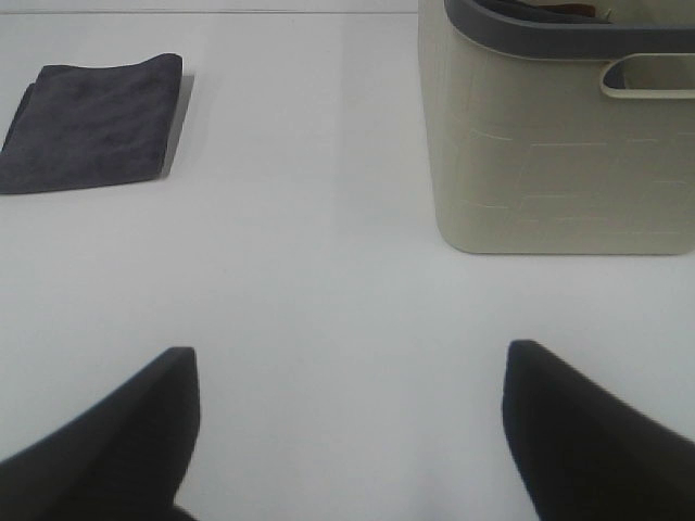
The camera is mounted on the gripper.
nearer the camera, point (193, 312) or point (523, 101) - point (523, 101)
point (493, 55) distance from lens - 12.0 inches
camera-to-point (276, 357) distance - 15.5 inches
real distance point (276, 357) to point (493, 55) - 9.7 inches
